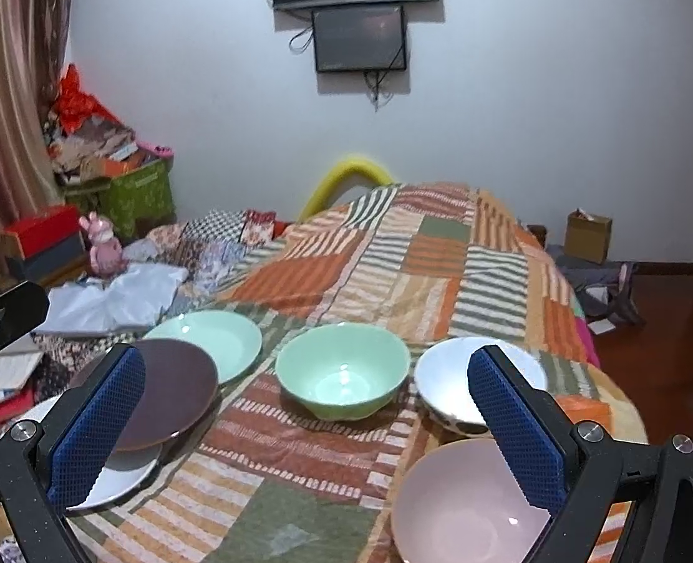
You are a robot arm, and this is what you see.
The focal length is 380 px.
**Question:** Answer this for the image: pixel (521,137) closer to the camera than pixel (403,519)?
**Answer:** no

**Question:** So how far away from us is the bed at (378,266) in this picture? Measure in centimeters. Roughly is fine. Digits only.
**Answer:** 71

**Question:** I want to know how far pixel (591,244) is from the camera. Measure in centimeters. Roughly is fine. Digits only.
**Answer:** 141

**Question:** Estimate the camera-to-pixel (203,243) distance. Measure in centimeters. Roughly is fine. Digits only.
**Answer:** 120

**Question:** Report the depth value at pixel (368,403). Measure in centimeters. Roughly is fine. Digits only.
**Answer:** 36

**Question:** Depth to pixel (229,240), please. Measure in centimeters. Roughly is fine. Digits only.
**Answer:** 121

